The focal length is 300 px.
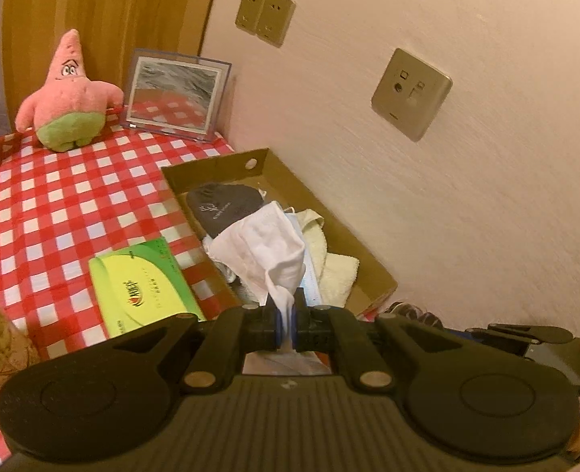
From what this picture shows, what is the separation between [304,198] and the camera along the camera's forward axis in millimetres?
510

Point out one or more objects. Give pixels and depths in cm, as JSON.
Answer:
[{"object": "red checked tablecloth", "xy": [55, 207], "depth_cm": 38.1}, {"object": "green tissue pack", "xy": [143, 284], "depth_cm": 27.6}, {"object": "white tissue", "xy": [264, 247], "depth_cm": 14.6}, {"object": "dark grey cloth", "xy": [224, 207], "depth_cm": 35.3}, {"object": "pink star plush", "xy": [69, 98], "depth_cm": 39.7}, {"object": "cardboard box", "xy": [373, 263], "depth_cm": 43.6}]

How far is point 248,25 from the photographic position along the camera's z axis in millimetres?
480

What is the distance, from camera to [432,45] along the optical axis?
264 mm

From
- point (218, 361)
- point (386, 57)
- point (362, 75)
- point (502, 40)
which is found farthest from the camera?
point (362, 75)

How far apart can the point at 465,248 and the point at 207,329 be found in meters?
0.33

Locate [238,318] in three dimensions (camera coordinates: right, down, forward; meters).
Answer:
(-0.017, 0.027, 0.094)

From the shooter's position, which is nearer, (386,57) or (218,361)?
(218,361)

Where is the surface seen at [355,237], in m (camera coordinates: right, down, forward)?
(0.100, 0.002, 0.450)

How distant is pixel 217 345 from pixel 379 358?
0.140ft

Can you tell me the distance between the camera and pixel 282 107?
0.49m

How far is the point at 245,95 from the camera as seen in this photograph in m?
0.56

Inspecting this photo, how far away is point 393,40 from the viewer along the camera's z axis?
0.978 feet

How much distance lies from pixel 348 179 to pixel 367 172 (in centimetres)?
3.7

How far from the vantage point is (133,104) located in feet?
1.75

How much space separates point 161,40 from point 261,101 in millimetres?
325

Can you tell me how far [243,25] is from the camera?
0.49 m

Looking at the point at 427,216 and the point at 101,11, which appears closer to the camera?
the point at 427,216
